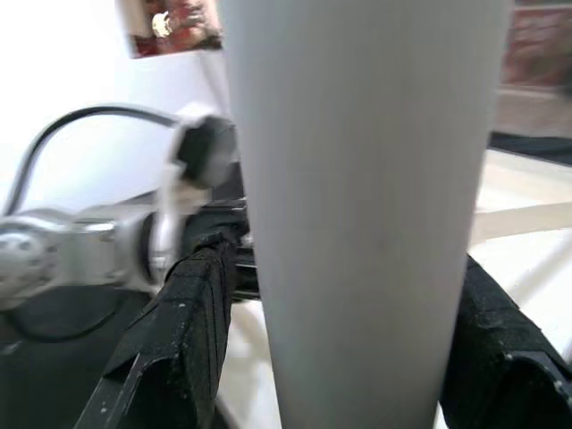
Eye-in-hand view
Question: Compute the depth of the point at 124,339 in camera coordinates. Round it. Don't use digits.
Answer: six centimetres

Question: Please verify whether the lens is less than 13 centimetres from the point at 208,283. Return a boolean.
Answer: true

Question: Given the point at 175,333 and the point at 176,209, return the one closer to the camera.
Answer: the point at 175,333

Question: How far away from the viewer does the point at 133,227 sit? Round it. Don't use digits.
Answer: twenty-three centimetres

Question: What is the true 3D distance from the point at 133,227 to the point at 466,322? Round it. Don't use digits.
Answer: twenty-one centimetres

